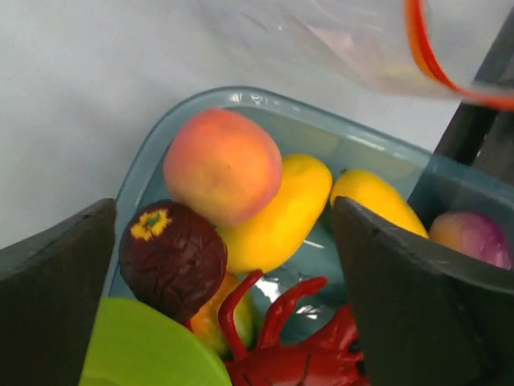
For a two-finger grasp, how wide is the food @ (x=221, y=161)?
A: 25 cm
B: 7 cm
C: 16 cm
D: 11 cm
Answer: B
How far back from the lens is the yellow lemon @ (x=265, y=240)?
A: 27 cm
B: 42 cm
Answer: A
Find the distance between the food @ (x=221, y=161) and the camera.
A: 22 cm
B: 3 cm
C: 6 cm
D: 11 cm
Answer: A
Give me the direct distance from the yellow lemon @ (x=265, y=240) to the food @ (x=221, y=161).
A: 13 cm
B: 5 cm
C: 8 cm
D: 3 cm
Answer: C
